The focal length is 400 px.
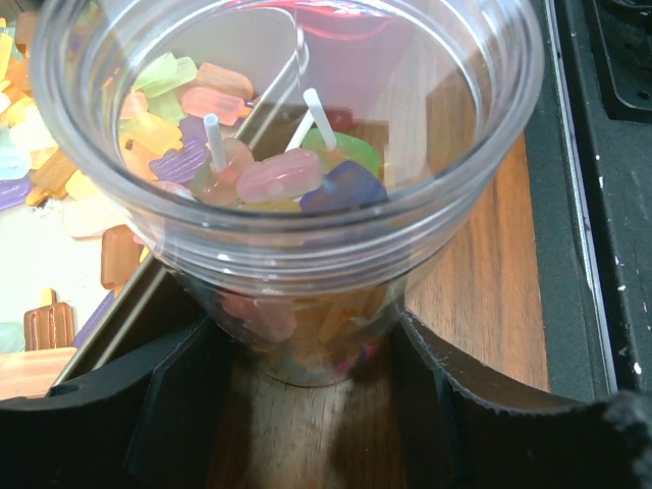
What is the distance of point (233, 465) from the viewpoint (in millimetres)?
133

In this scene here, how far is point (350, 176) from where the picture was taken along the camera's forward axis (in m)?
0.09

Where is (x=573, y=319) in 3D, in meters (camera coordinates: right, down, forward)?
(0.111, 0.033, 0.182)

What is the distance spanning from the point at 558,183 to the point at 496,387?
0.18 meters

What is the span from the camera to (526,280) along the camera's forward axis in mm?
171

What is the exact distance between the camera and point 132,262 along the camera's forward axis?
0.16m

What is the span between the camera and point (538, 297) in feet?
0.55

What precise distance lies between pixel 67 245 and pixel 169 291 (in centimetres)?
7.9

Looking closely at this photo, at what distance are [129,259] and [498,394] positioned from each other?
0.464ft

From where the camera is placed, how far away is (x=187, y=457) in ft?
0.31

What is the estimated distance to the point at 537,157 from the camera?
0.737 ft

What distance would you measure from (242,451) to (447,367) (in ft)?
0.28

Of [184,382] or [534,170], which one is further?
[534,170]

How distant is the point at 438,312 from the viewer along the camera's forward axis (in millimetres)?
162

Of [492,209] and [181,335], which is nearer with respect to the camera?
[181,335]

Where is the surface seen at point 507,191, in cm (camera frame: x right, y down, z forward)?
(8.5, -2.8, 19.2)

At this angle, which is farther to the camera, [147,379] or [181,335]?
[181,335]
